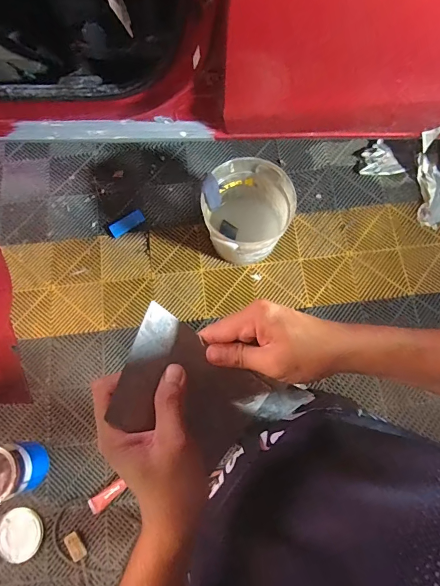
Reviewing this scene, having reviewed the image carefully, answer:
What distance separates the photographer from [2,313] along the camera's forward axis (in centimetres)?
96.6

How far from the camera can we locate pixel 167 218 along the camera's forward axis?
1461mm

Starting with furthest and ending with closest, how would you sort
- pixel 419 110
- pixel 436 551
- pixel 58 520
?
pixel 58 520, pixel 419 110, pixel 436 551

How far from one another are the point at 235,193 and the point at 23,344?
0.933m

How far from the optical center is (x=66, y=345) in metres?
1.362

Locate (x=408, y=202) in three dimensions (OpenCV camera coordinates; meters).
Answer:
(0.732, -0.352, 1.454)

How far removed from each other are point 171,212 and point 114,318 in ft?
1.527

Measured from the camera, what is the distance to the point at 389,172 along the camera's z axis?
1455 mm

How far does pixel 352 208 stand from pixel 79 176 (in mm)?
1098

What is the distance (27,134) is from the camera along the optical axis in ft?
4.019

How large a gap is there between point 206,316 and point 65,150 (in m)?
0.900

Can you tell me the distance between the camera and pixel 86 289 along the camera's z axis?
56.19 inches

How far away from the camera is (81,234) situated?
57.28 inches

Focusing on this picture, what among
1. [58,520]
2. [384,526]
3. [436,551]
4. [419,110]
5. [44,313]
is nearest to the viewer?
[436,551]

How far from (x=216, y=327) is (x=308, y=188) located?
1295 mm

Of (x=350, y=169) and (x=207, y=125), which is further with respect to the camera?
(x=350, y=169)

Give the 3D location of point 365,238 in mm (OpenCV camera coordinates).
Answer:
(558, -211, 1438)

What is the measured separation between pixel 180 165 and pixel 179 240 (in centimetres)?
31.9

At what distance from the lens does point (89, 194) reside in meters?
1.491

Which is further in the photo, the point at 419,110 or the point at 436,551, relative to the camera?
the point at 419,110

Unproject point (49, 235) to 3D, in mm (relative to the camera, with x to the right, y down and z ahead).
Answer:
(-662, -225, 1449)

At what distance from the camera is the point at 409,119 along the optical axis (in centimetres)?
111.4

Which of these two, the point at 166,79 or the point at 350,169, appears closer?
the point at 166,79
